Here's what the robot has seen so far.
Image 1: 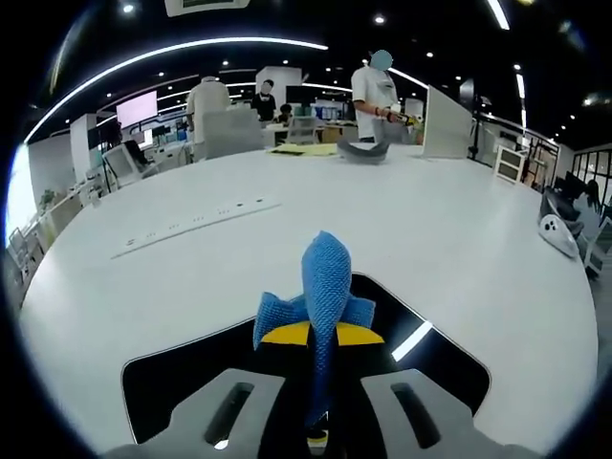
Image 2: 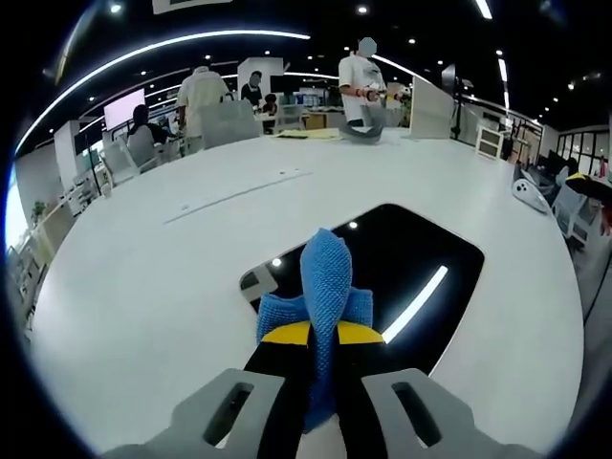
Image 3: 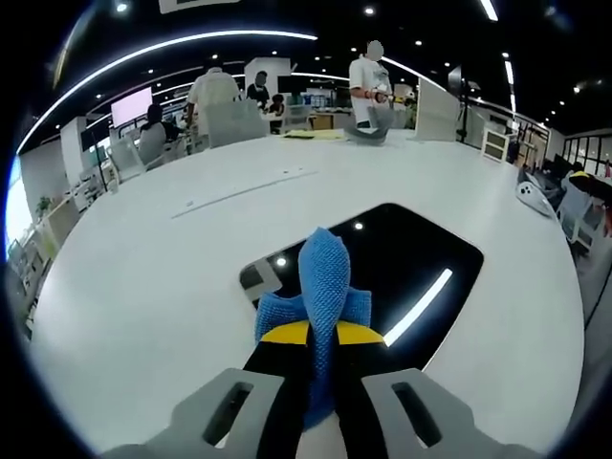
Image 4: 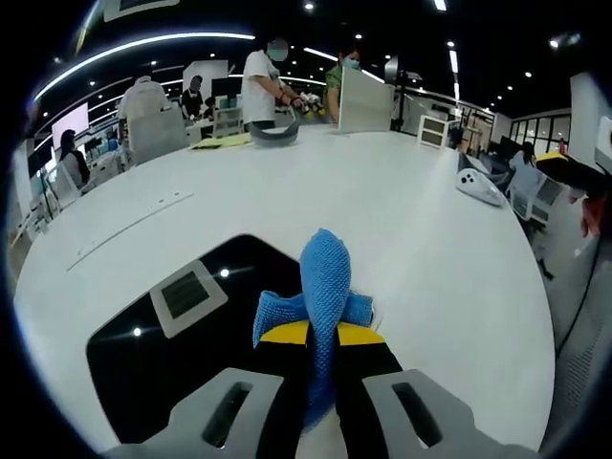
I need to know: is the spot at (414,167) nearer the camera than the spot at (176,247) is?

No.

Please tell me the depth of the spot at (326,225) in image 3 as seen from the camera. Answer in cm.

Somewhere near 24.0 cm.

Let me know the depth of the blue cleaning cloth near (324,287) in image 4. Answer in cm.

Roughly 11.0 cm.

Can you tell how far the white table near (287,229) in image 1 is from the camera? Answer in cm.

Around 24.8 cm.

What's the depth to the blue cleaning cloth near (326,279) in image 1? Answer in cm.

Maybe 11.0 cm.

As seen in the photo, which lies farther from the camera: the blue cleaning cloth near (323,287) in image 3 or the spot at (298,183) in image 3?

The spot at (298,183) in image 3 is deeper.

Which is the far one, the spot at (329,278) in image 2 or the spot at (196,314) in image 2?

The spot at (196,314) in image 2 is more distant.

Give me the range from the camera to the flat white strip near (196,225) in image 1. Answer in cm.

The camera is 25.7 cm from the flat white strip near (196,225) in image 1.

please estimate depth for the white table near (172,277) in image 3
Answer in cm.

Estimated at 16.7 cm.

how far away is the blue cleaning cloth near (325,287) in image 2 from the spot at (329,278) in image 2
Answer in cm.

It comes to 0.6 cm.

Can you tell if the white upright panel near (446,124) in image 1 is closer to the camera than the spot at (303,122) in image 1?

Yes.

